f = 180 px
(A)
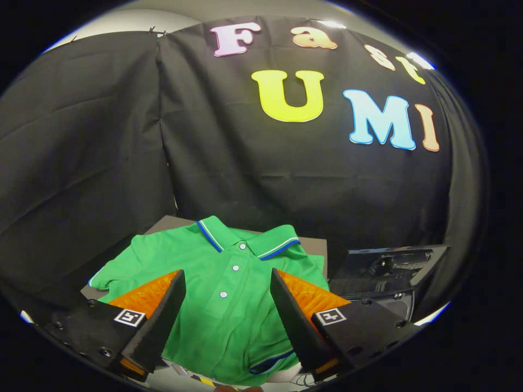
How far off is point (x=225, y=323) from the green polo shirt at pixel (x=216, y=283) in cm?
Approx. 6.9 centimeters
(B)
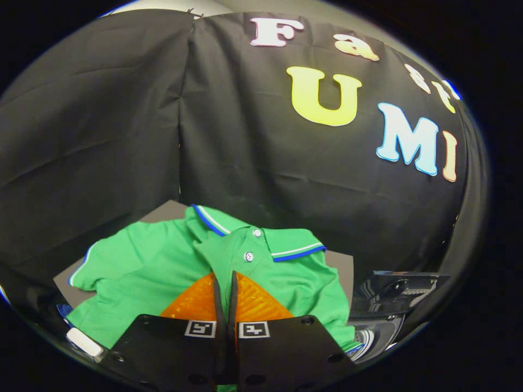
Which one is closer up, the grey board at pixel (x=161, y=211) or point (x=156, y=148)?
The grey board at pixel (x=161, y=211)
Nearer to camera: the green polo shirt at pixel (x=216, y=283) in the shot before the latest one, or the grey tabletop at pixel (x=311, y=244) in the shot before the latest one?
The green polo shirt
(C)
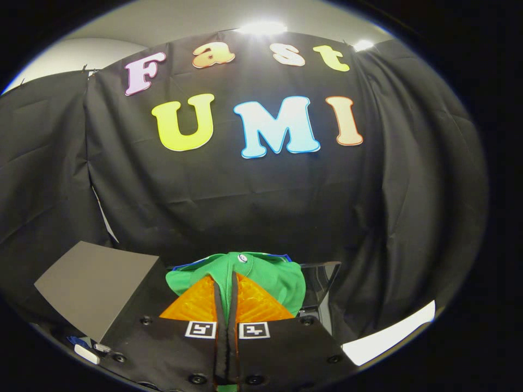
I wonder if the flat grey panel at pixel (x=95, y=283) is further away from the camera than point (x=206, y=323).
Yes
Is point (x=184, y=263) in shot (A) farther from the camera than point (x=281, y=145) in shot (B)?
No
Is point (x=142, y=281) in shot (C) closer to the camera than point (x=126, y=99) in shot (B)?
Yes
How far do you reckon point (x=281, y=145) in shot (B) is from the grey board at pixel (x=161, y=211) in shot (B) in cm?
Approx. 56.6 centimeters
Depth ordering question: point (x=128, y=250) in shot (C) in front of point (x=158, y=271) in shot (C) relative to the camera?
No
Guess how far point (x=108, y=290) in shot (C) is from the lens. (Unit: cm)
Approx. 21.2 centimeters
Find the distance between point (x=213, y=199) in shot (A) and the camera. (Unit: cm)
Approx. 86.6 centimeters
